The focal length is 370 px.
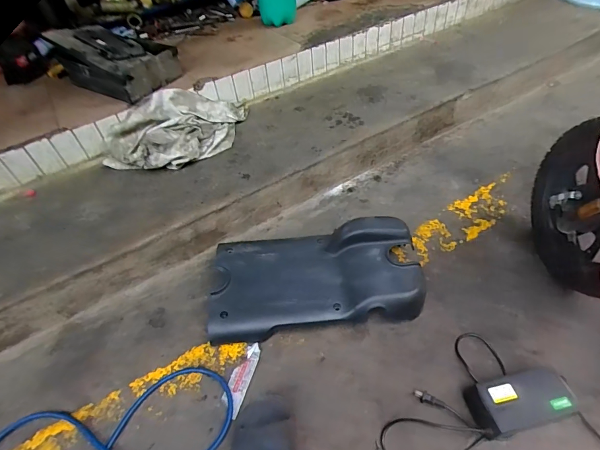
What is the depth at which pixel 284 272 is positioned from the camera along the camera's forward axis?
869 mm

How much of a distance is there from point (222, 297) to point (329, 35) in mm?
901

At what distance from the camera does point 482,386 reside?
0.645 m

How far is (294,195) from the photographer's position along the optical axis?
103.0 centimetres

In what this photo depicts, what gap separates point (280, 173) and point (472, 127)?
0.728 m

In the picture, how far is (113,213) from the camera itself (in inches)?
34.54

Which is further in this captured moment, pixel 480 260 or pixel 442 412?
pixel 480 260

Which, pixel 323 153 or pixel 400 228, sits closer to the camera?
pixel 400 228

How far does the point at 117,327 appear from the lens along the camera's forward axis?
840 mm

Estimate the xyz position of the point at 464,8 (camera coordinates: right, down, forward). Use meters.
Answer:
(0.633, -0.835, 1.409)

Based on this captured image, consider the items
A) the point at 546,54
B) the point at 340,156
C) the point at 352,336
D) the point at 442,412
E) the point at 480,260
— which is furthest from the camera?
the point at 546,54

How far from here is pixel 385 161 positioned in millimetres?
1145

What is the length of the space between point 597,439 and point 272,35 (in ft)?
4.322

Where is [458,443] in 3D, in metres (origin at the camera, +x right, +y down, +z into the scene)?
(0.283, 0.390, 0.654)

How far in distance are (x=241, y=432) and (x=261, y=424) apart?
38 millimetres

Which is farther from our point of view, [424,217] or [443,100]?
[443,100]

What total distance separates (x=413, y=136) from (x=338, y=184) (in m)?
0.290

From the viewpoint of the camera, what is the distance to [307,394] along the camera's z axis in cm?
71.7

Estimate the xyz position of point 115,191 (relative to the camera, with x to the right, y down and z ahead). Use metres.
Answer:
(-0.454, -0.084, 0.904)

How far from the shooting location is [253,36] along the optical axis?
48.58 inches

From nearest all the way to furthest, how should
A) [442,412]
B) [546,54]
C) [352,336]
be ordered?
[442,412], [352,336], [546,54]

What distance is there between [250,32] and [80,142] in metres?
0.672

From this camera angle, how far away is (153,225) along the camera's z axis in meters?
0.873
